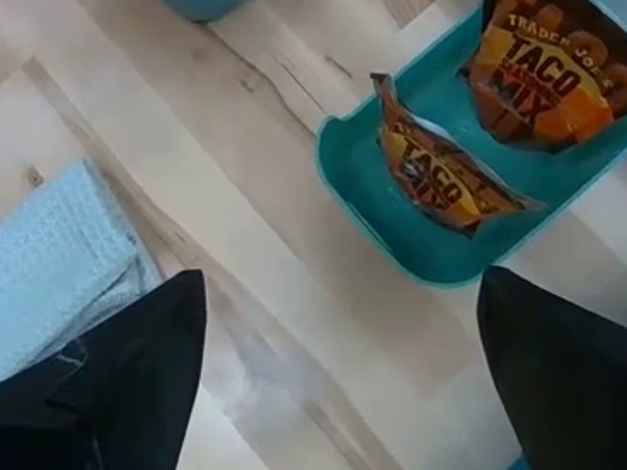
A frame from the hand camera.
### The small teal tray located at <394, 225> is how far from the spot at pixel <391, 334>?
A: 2.4 inches B: 1.6 inches C: 1.0 inches
A: 2.4 inches

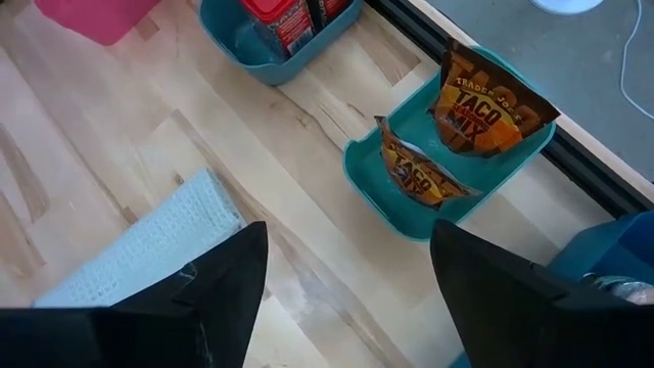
### The teal tray located at <383, 194> is how far from the spot at pixel <124, 265>?
A: 10.3 inches B: 5.2 inches
A: 10.3 inches

